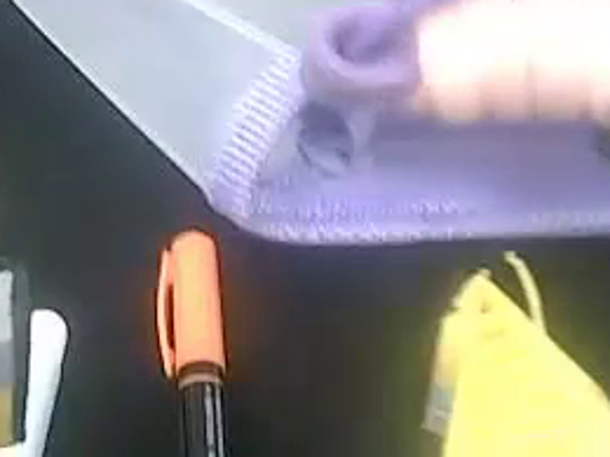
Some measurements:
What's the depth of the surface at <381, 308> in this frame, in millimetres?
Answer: Approximately 310mm.
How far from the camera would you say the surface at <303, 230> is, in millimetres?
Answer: Approximately 158mm.
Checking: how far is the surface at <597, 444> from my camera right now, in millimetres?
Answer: Approximately 103mm.
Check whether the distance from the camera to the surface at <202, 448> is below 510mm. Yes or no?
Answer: Yes.
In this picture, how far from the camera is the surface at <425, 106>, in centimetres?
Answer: Approximately 13.7cm.
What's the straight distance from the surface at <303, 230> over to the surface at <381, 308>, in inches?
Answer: Approximately 6.1in.
